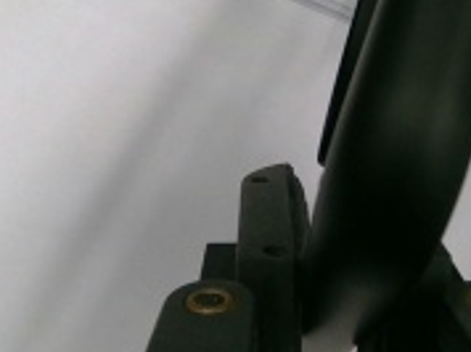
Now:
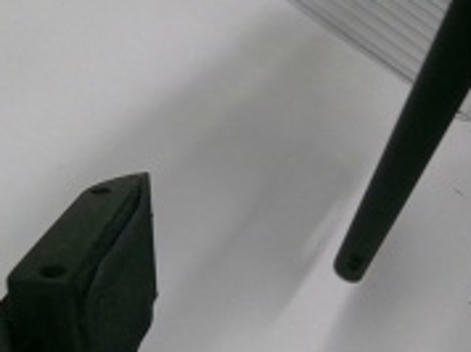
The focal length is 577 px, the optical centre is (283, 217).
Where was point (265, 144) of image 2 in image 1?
[170, 126]
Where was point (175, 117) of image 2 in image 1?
[67, 124]
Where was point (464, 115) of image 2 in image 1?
hidden
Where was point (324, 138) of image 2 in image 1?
[231, 102]
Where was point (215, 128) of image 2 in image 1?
[112, 124]
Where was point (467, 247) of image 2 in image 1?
hidden
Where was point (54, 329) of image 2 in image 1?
on the gripper
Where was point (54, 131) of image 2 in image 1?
out of view
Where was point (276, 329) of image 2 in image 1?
hidden
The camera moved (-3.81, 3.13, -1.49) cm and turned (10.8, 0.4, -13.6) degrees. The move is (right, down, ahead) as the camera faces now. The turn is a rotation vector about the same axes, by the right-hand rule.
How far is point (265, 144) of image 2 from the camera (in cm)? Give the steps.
In image 1: (170, 126)
Lens distortion: small
Without the rotation = (170, 126) rotated by (-10.8, -0.4, 13.6) degrees = (179, 210)
Disparity in x = 179 - 265 = -86 px
Pixels from centre = 179 - 283 = -104 px
Depth = (focal length * move right - pixels from centre * move ahead) / disparity = (577 * (-3.81) - (-104) * (-1.49)) / (-86) = (-2198.37 - 154.96) / (-86) = -2353.33 / (-86) = 27.4 cm
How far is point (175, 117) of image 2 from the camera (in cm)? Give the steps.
In image 1: (67, 124)
Lens distortion: small
Without the rotation = (67, 124) rotated by (-10.8, -0.4, 13.6) degrees = (82, 185)
Disparity in x = 82 - 175 = -93 px
Pixels from centre = 82 - 283 = -201 px
Depth = (focal length * move right - pixels from centre * move ahead) / disparity = (577 * (-3.81) - (-201) * (-1.49)) / (-93) = (-2198.37 - 299.49) / (-93) = -2497.86 / (-93) = 26.9 cm
